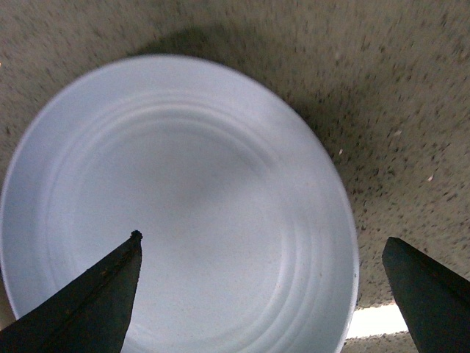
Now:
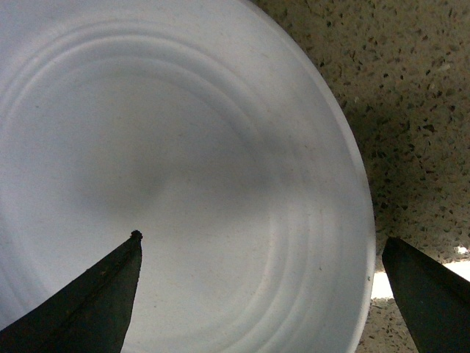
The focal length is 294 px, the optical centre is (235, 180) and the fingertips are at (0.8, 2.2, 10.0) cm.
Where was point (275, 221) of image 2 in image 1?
[285, 239]
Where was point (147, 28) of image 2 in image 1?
[186, 99]
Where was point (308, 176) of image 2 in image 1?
[309, 203]
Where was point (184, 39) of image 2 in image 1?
[210, 105]
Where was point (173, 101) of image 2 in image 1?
[205, 149]
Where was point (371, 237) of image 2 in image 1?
[355, 243]
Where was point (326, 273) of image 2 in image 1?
[325, 278]
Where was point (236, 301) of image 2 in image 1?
[256, 305]
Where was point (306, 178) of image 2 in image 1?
[307, 205]
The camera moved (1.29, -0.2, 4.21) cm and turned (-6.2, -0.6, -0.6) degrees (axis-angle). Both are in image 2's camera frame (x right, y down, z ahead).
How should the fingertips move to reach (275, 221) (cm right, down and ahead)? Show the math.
Match in image 1: (285, 239)
Lens distortion: small
With the camera's turn undone = (285, 239) rotated by (6.2, 0.6, 0.6) degrees = (287, 207)
Shift in y = 207 − 221 = -14 px
Pixels from centre = 207 − 180 = 27 px
Depth = (focal length × move down − pixels from centre × move ahead) ÷ shift = (294 × (-0.2) − 27 × 4.21) ÷ (-14) = (-58.8 − 113.67) ÷ (-14) = -172.47 ÷ (-14) = 12.3 cm
Right of the camera = (x − centre x) × depth ÷ focal length = (275 − 235) × 12.3 ÷ 294 = 1.7 cm
Down from the camera = (y − centre y) × depth ÷ focal length = (221 − 180) × 12.3 ÷ 294 = 1.7 cm
Offset = (right, down, depth) − fingertips = (1.7, 1.7, 12.3) − (0.8, 2.2, 10.0) = (0.9, -0.5, 2.3) cm
Would the fingertips close on that exact spot? no
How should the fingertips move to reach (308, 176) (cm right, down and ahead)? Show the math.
Match in image 1: (309, 203)
Lens distortion: small
With the camera's turn undone = (309, 203) rotated by (6.2, 0.6, 0.6) degrees = (312, 172)
Shift in x = 312 − 308 = 4 px, too small to triangulate
Estimated depth ≈ 11.3 cm
Right of the camera = (x − centre x) × depth ÷ focal length = (308 − 235) × 11.3 ÷ 294 = 2.8 cm
Down from the camera = (y − centre y) × depth ÷ focal length = (176 − 180) × 11.3 ÷ 294 = -0.2 cm
Offset = (right, down, depth) − fingertips = (2.8, -0.2, 11.3) − (0.8, 2.2, 10.0) = (2.0, -2.4, 1.3) cm
Would the fingertips close on that exact spot? no
